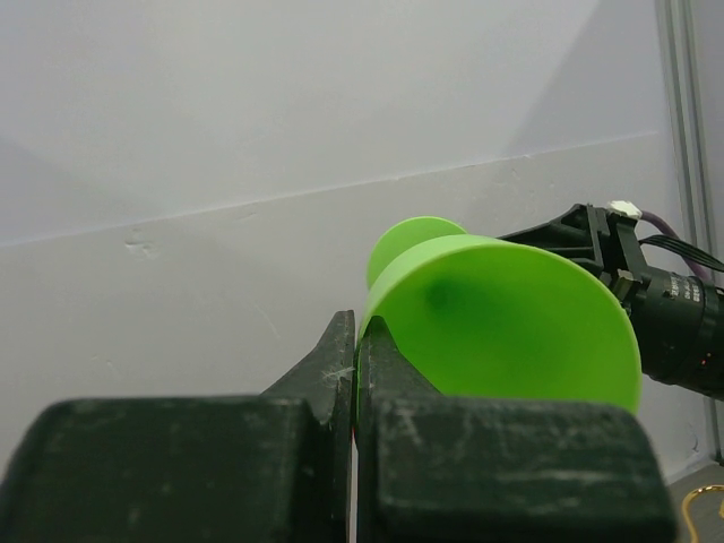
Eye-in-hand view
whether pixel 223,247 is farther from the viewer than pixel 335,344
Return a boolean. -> True
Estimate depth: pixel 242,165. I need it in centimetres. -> Along the camera's viewing axis, pixel 242,165 is 53.0cm out.
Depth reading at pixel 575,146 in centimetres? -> The z-distance from the camera to pixel 575,146 is 66.8cm.
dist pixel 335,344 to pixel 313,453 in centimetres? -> The vector from pixel 335,344 to pixel 313,453 has a length of 6.6cm.
